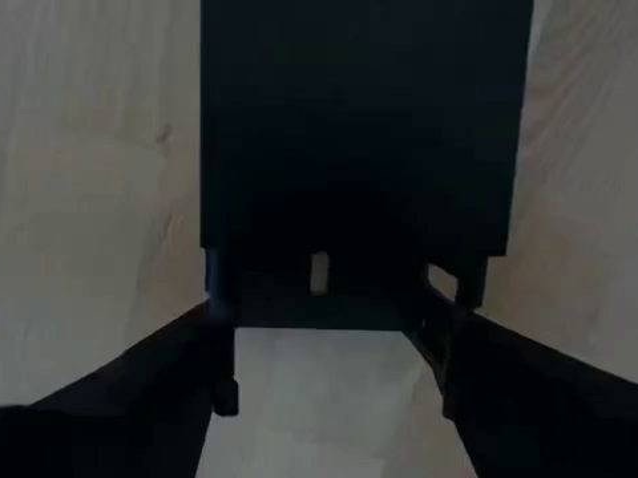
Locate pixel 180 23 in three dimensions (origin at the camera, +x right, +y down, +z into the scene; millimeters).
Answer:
(-36, -56, 109)

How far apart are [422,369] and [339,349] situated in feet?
0.083

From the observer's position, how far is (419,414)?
131 millimetres

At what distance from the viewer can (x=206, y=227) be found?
0.099 meters

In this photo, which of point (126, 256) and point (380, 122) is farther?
point (126, 256)

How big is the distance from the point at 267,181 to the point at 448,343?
5.3 centimetres

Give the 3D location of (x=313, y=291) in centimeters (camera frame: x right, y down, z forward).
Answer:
(-0.2, 1.3, 10.8)

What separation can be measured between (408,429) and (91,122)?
127 millimetres

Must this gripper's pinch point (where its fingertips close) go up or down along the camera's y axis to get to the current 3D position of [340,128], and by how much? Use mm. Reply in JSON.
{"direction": "up", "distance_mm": 44}

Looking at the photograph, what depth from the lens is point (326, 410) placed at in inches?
5.12

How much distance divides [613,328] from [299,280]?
9.3 cm

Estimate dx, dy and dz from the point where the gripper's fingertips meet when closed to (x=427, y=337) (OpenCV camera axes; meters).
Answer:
(0.024, 0.004, -0.004)

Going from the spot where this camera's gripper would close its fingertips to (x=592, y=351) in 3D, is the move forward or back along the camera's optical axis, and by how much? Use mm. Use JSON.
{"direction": "forward", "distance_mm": 20}

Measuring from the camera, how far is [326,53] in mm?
91

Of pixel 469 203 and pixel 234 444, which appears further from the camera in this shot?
pixel 234 444

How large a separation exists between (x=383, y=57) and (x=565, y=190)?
0.211 ft

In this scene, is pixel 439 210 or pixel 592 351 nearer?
pixel 439 210

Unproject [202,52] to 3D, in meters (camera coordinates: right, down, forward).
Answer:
(-0.025, -0.040, 0.090)

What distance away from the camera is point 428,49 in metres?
0.092

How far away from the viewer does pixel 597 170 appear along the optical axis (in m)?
0.119

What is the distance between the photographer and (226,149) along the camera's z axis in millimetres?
95

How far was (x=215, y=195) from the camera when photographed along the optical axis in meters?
0.097

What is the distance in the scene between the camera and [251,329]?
0.407 ft

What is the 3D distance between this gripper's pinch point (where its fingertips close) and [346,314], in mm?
5
